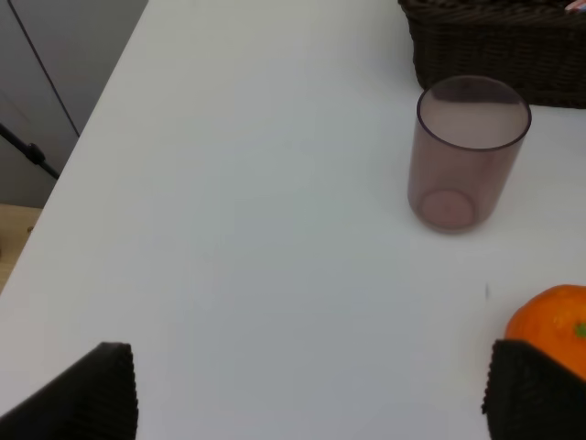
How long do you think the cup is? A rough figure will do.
10 cm

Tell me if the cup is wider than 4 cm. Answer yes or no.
yes

